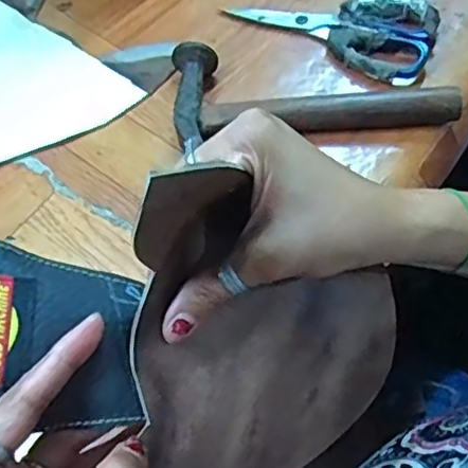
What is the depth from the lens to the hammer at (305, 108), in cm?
48.4
